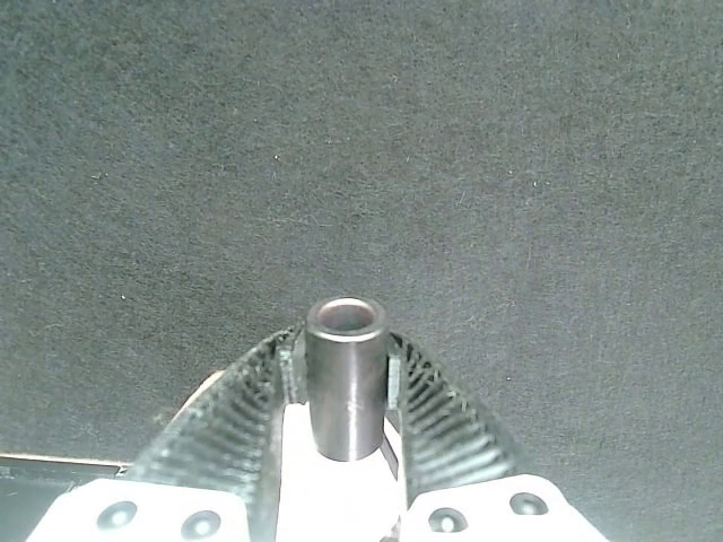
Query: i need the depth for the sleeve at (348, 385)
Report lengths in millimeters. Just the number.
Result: 119
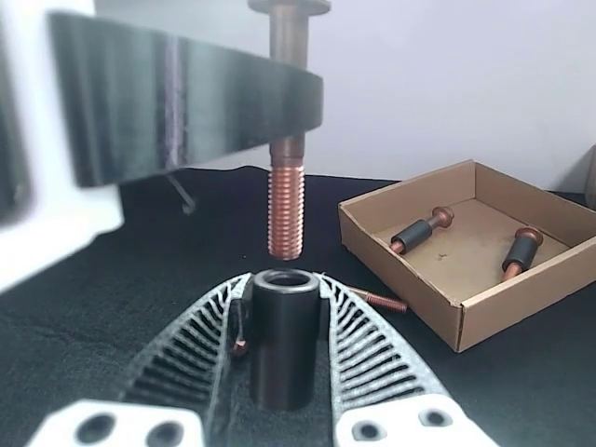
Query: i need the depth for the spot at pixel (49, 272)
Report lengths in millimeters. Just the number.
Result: 409
